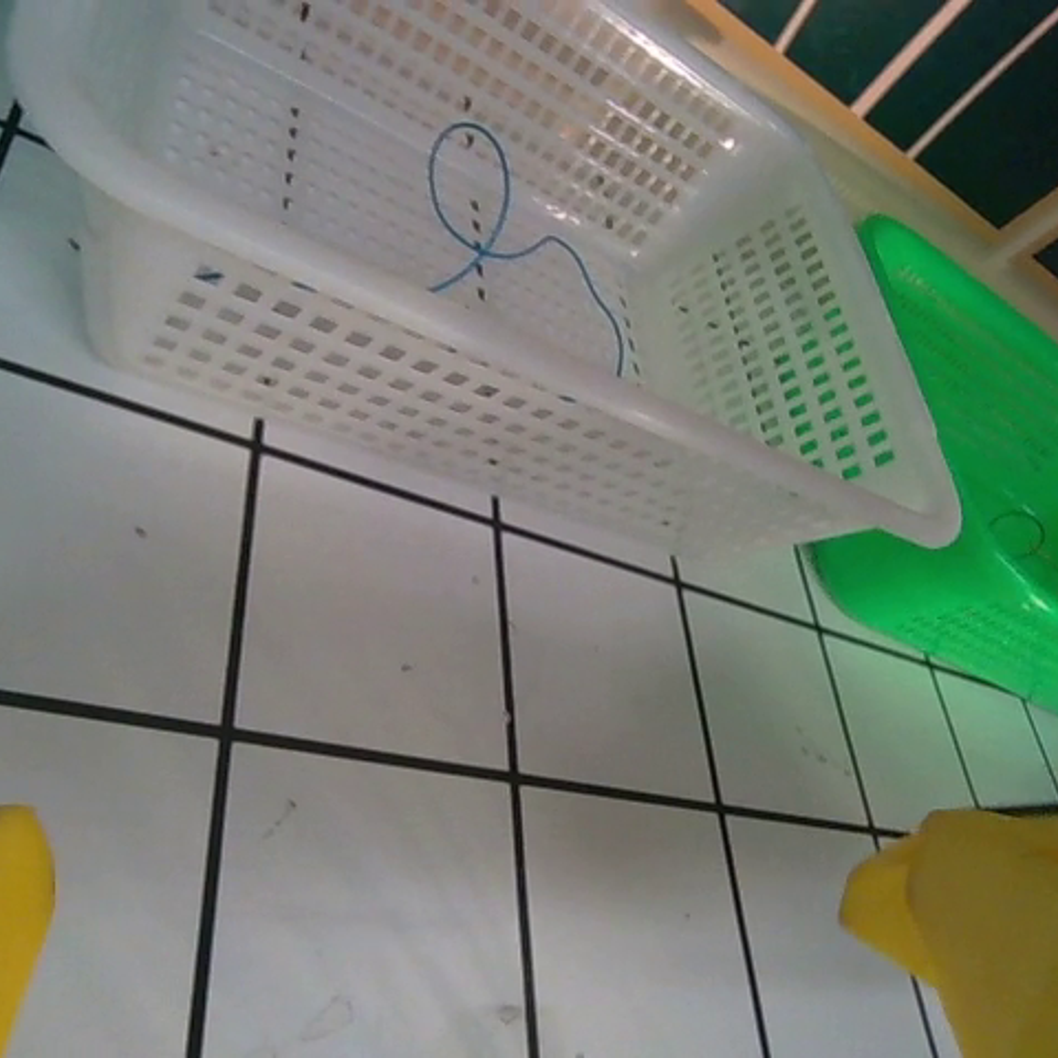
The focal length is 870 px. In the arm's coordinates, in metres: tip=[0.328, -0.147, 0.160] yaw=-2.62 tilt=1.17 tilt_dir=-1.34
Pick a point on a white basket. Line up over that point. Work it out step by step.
White basket: at (245, 137)
Going straight down, the gripper lands at: (92, 1002)
Error right in the picture ≈ -0.021 m (as if seen from straight overhead; perspective puts the point's pixel right of the landing spot)
Error up in the picture ≈ 0.315 m
Picture right, in the arm's axes = (cos(yaw), sin(yaw)) = (cos(-2.62), sin(-2.62)) = (-0.867, -0.498)
Picture up, in the arm's axes = (-sin(yaw), cos(yaw)) = (0.498, -0.867)
Move = error right * picture right + error up * picture up = -0.021 * (-0.867, -0.498) + 0.315 * (0.498, -0.867) = (0.175, -0.263) m
Goal = tip + move = (0.328, -0.147) + (0.175, -0.263) = (0.503, -0.410) m
Distance to move = sqrt(0.175^2 + (-0.263)^2) = 0.316 m
Lined up before the move (within 0.02 m)? 0.316 >= 0.02, so no
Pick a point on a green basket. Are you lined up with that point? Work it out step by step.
Green basket: at (1050, 600)
Going straight down, the gripper lands at: (92, 1002)
Error right in the picture ≈ 0.333 m
Error up in the picture ≈ 0.168 m
Picture right, in the arm's axes = (cos(yaw), sin(yaw)) = (cos(-2.62), sin(-2.62)) = (-0.867, -0.498)
Picture up, in the arm's axes = (-sin(yaw), cos(yaw)) = (0.498, -0.867)
Move = error right * picture right + error up * picture up = 0.333 * (-0.867, -0.498) + 0.168 * (0.498, -0.867) = (-0.205, -0.311) m
Goal = tip + move = (0.328, -0.147) + (-0.205, -0.311) = (0.123, -0.458) m
Distance to move = sqrt((-0.205)^2 + (-0.311)^2) = 0.372 m
Lined up (within 0.02 m)? 0.372 >= 0.02, so no
